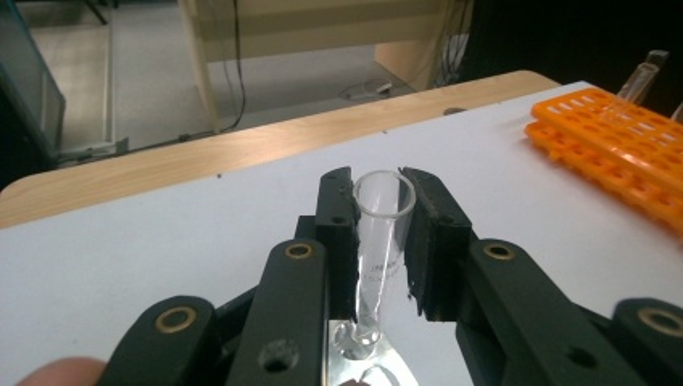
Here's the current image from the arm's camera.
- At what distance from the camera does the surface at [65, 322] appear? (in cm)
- 23cm or so.
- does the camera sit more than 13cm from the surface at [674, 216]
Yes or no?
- Yes.
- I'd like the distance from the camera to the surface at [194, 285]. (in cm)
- The camera is 26cm from the surface at [194, 285].
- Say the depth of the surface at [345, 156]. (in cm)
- Roughly 38cm from the viewpoint.
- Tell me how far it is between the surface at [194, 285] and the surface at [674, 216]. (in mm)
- It's about 414mm.
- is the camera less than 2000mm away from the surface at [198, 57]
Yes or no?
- Yes.
